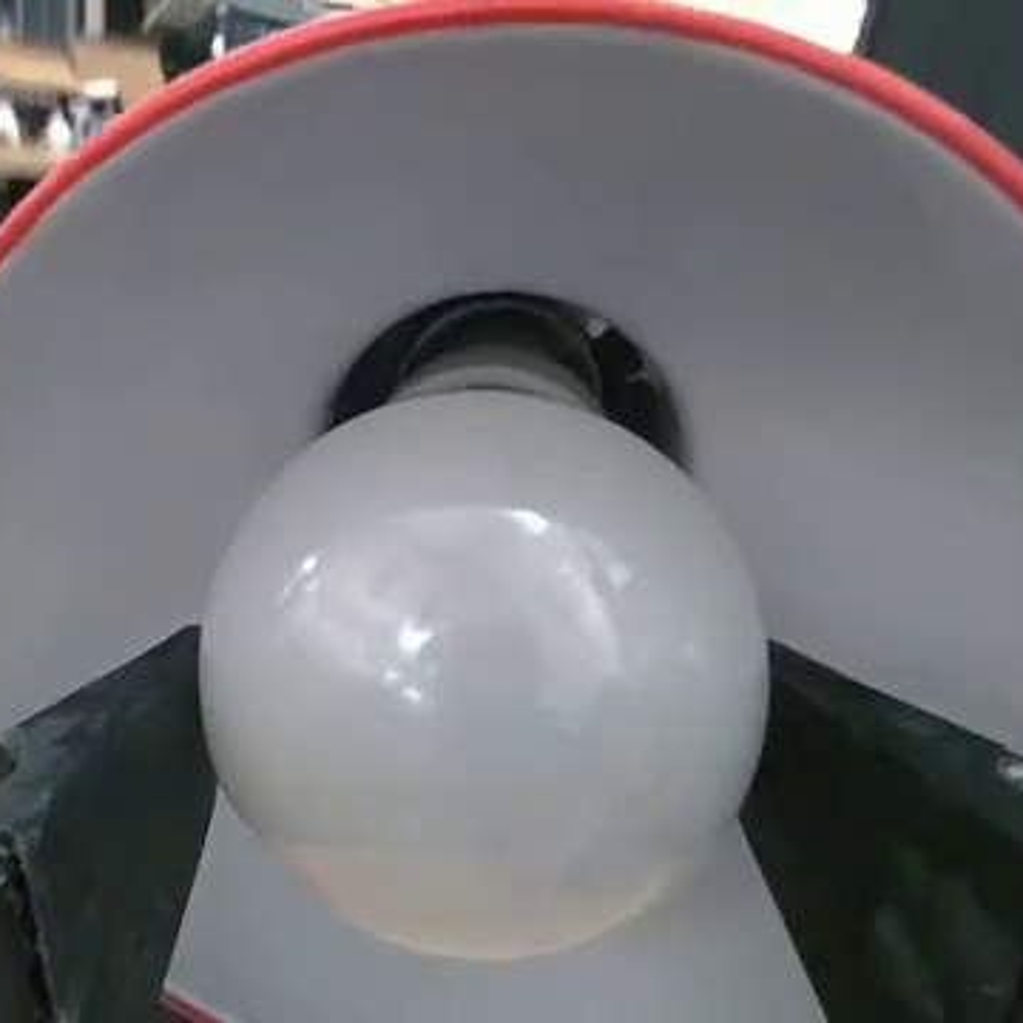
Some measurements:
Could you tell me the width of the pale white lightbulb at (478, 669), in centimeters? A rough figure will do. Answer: 5 cm.
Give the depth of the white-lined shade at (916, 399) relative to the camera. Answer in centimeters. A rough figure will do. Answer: 10 cm.
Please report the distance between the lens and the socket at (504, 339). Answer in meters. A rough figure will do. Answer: 0.12 m.
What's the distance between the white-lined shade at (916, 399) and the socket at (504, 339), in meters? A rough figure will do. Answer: 0.05 m.
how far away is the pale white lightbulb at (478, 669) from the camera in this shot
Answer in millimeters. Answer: 78 mm.
